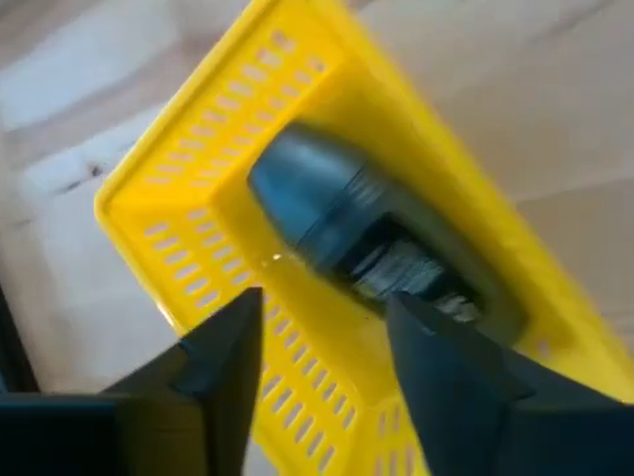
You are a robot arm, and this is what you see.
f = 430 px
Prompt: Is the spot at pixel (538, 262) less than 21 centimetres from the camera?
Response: Yes.

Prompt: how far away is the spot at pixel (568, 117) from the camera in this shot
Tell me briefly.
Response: About 15.7 centimetres.

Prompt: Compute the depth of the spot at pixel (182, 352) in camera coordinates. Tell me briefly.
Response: About 7.0 centimetres.

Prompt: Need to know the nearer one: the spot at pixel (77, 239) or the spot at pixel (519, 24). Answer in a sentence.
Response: The closer one is the spot at pixel (519, 24).

